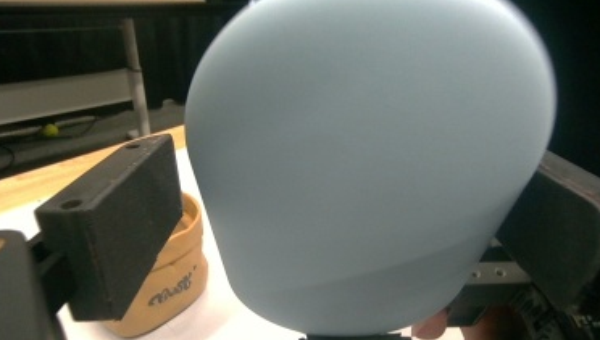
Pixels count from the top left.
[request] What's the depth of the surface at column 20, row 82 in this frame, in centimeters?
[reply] 139.5 cm, roughly.
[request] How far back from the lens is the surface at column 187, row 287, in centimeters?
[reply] About 25.9 cm.
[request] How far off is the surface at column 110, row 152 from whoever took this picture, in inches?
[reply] 19.5 in.
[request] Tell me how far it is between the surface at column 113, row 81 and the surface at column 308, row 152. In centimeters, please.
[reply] My estimate is 180.3 cm.
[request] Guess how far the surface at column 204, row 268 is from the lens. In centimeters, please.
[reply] About 27.4 cm from the camera.
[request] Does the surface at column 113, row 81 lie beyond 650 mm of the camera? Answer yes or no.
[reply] Yes.
